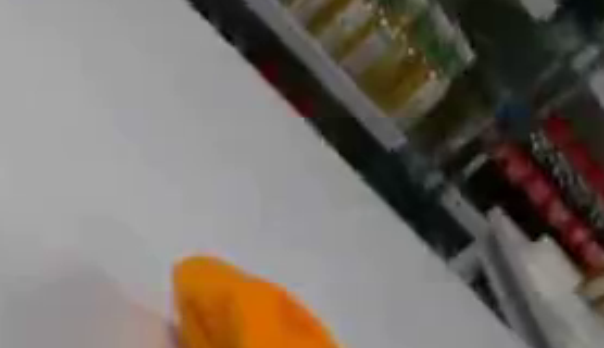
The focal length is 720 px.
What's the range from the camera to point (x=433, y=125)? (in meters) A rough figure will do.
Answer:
1.4 m
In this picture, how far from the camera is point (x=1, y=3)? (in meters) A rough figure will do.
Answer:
0.3 m
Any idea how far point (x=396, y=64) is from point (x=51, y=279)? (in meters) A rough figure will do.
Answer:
1.2 m
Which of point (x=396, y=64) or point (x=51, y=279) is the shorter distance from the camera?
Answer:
point (x=51, y=279)
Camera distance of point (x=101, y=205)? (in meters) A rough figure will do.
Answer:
0.3 m
